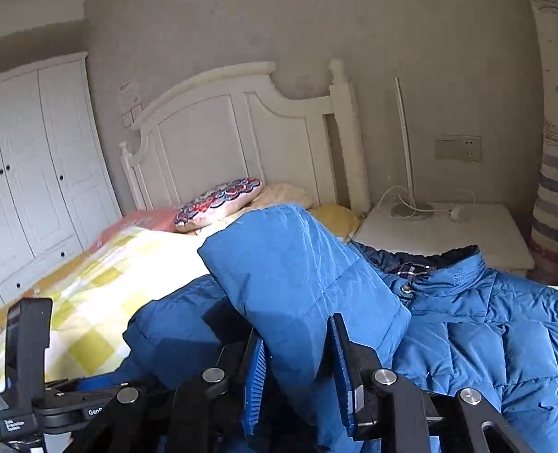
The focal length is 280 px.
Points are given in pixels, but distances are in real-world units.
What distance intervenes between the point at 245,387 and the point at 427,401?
0.053 m

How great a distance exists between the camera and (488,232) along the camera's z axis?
2.073 ft

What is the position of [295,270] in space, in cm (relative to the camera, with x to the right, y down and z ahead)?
(0.7, 2.0, 12.6)

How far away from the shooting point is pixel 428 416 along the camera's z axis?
56mm

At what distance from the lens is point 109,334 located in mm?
331

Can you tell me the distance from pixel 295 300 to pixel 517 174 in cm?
102.3

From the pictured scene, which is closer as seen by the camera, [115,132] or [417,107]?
[417,107]

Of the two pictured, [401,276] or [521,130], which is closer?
[401,276]

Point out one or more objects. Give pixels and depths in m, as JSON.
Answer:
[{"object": "white wooden headboard", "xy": [222, 133], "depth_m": 1.233}, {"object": "blue puffy jacket", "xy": [524, 362], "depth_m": 0.132}, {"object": "cream pillow", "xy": [286, 195], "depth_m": 1.059}, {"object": "bed", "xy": [157, 271], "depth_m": 0.442}]

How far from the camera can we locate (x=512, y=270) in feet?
1.642

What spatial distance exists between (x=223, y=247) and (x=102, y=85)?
2.313 meters

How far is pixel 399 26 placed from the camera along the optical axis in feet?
2.383

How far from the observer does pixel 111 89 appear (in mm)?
1618

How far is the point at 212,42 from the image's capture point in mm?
1107

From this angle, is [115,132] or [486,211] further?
[115,132]

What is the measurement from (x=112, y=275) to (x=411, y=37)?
106.5 cm

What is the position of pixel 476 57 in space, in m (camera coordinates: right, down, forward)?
(0.623, -0.581, 0.632)

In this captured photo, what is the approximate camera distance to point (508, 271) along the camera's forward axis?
50.5 centimetres
